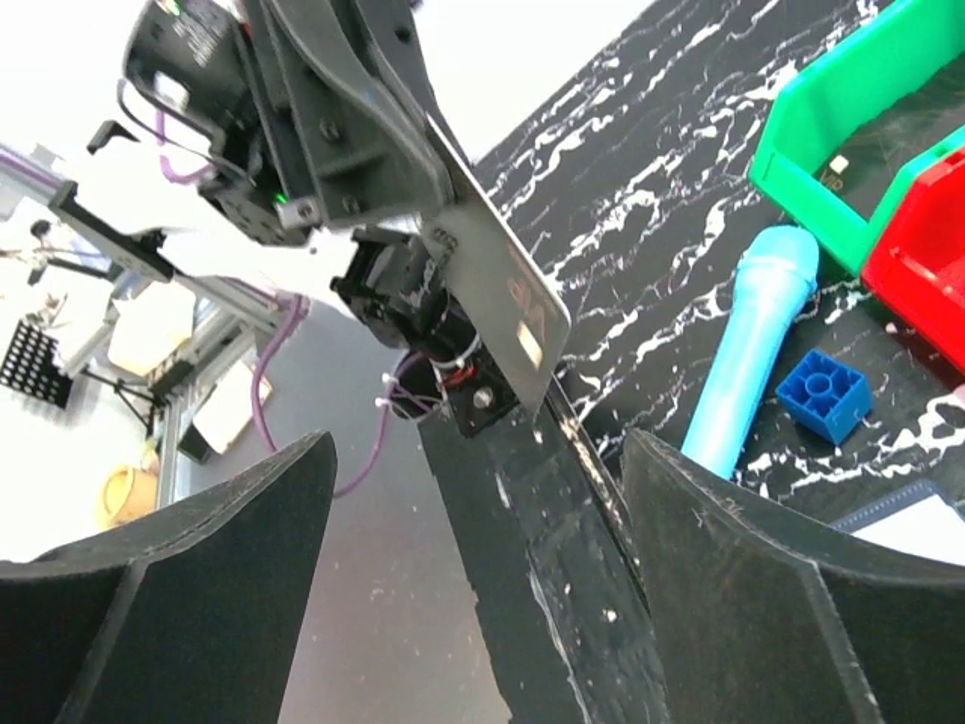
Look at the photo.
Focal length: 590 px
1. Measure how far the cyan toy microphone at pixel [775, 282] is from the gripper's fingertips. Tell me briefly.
About 291 mm from the cyan toy microphone at pixel [775, 282].
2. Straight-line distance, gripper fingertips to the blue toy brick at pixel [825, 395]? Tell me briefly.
About 252 mm.
